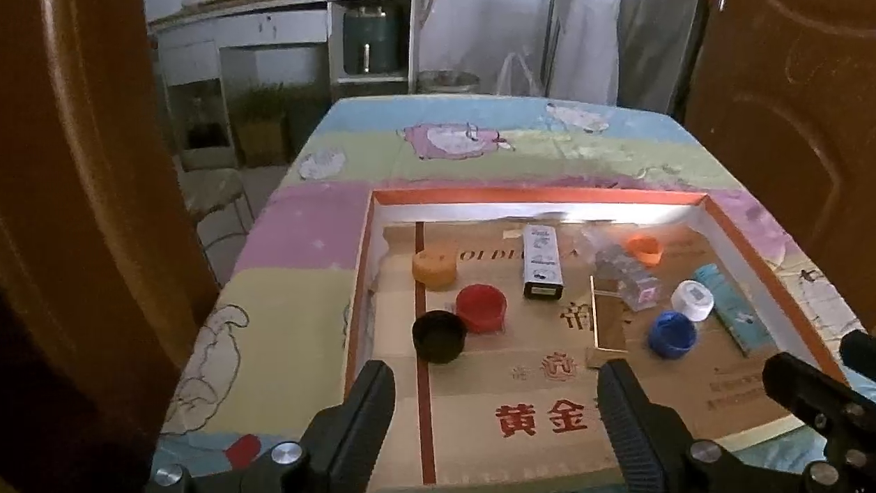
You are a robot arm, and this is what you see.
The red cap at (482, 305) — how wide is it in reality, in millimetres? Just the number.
30

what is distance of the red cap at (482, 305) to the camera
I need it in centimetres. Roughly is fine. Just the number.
25

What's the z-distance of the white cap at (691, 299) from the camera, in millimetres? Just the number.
274

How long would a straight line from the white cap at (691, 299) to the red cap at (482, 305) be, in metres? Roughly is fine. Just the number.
0.14

